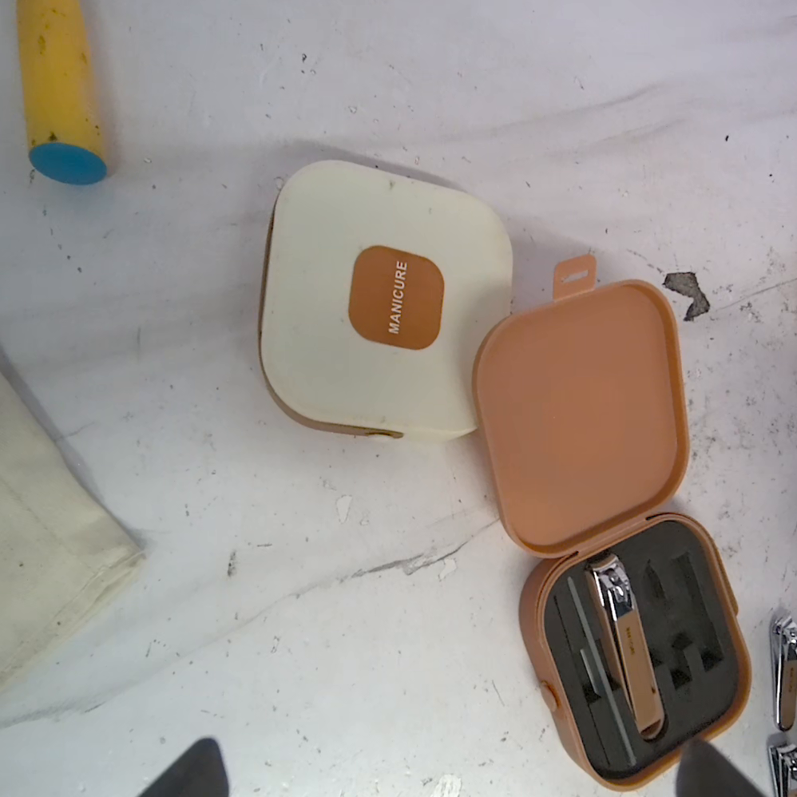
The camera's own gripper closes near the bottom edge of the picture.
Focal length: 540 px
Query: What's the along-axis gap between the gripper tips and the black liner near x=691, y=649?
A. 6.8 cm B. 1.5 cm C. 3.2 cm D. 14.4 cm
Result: D.
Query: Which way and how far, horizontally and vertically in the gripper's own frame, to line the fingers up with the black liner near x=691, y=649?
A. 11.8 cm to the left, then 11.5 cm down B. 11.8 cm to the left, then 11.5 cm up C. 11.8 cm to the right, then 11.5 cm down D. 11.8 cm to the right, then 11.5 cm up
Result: C.
